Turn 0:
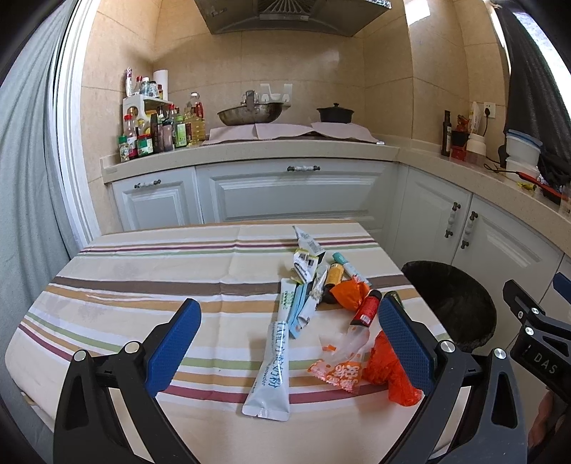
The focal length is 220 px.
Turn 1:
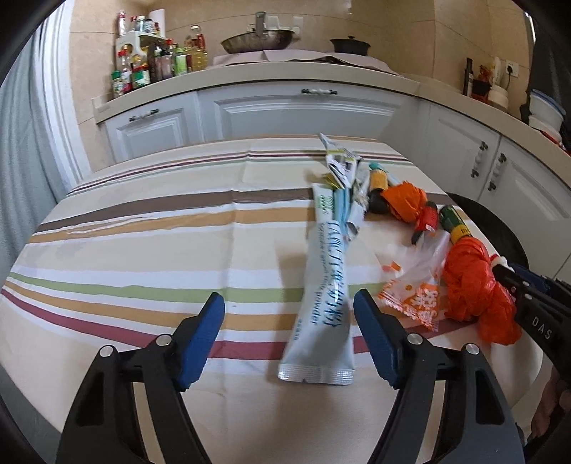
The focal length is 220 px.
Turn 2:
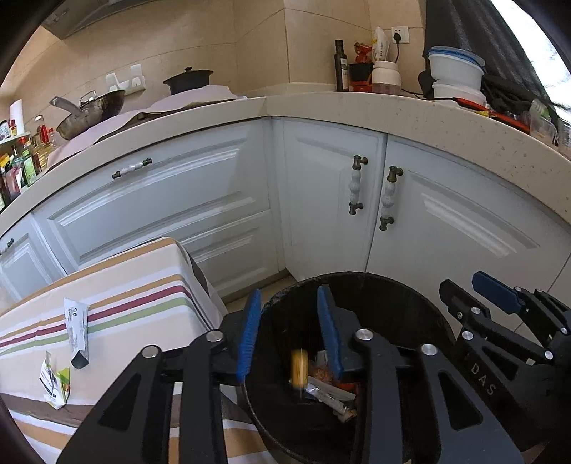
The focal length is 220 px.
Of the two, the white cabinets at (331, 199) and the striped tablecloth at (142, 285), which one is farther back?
white cabinets
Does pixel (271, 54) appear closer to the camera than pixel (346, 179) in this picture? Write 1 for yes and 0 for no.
0
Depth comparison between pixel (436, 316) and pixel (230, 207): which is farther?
pixel (230, 207)
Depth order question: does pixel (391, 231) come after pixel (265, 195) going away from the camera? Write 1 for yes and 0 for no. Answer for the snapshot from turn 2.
0
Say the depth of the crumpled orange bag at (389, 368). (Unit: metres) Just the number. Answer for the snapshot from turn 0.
0.159
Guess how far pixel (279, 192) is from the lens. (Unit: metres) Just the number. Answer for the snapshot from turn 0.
0.788
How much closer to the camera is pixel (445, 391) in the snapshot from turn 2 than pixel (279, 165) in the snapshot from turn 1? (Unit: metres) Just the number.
0.258
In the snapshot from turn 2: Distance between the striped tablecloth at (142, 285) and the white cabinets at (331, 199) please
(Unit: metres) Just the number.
0.412
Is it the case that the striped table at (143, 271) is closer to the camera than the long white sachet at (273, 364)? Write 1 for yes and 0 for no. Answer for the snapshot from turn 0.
0
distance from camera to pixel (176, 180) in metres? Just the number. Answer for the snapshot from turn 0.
0.693
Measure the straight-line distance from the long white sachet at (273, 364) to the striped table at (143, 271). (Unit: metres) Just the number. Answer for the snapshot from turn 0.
0.306
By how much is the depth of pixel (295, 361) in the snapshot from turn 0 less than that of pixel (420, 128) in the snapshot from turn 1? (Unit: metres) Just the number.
0.446
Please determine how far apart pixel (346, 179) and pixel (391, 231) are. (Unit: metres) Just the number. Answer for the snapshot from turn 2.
0.138
